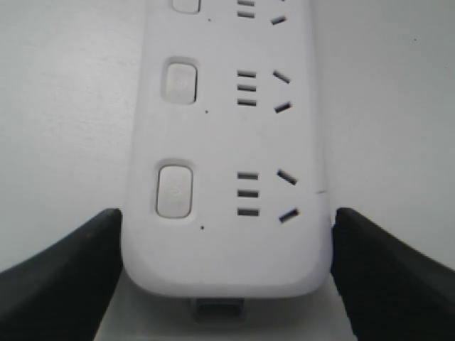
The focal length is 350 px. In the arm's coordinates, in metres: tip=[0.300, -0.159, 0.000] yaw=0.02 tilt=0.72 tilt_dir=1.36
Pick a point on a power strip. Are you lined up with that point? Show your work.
Power strip: at (227, 142)
Where the gripper would land if lowered straight down: (231, 247)
Error right in the image ≈ -0.002 m
Error up in the image ≈ 0.036 m
Image right, in the arm's axes = (cos(yaw), sin(yaw)) = (cos(0.02), sin(0.02)) = (1.000, 0.020)
Image up, in the arm's axes = (-sin(yaw), cos(yaw)) = (-0.020, 1.000)
Move = error right × image right + error up × image up = -0.002 × (1.000, 0.020) + 0.036 × (-0.020, 1.000) = (-0.003, 0.036) m
Target = tip + move = (0.300, -0.159) + (-0.003, 0.036) = (0.297, -0.123) m
Distance to move = √((-0.003)² + 0.036²) = 0.036 m
Lined up (within 0.02 m)? 0.036 ≥ 0.02, so no
